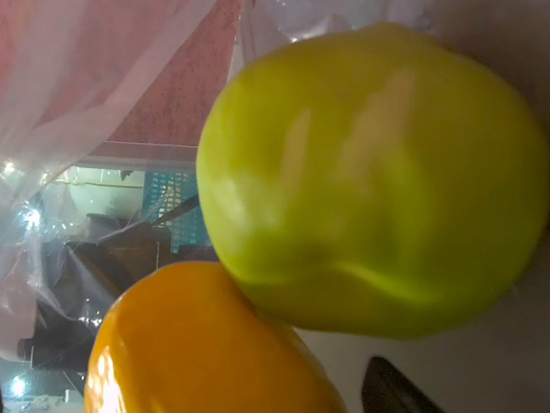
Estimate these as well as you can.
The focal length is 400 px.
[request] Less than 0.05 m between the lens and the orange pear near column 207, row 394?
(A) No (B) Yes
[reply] A
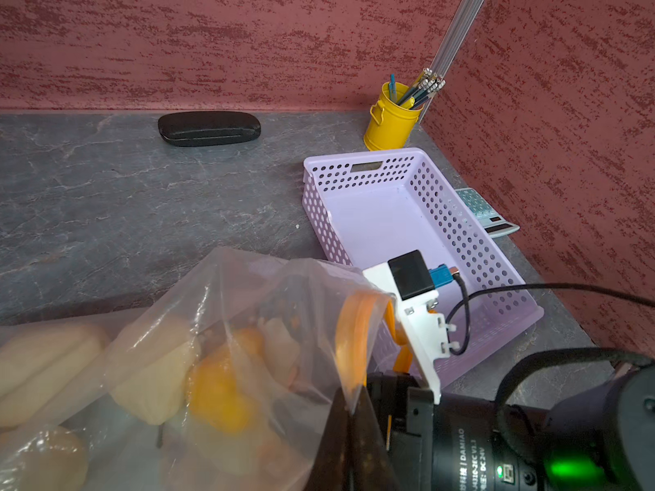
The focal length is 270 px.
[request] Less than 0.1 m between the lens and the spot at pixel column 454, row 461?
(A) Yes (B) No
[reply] B
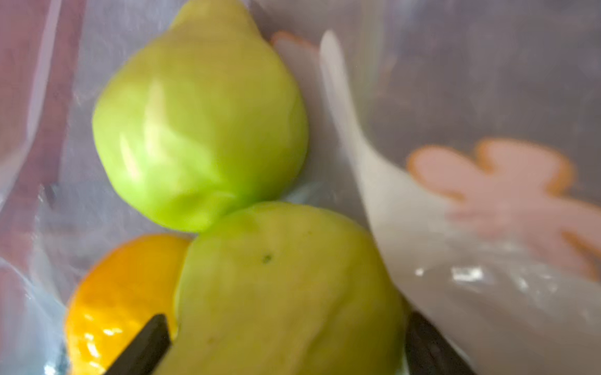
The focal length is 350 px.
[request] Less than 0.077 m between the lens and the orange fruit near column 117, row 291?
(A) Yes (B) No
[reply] B
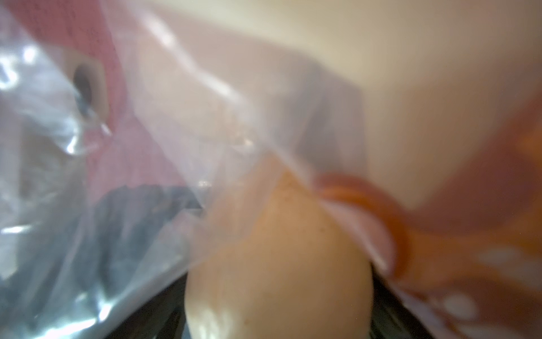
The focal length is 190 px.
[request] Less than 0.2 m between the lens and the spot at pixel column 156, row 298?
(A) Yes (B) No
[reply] A
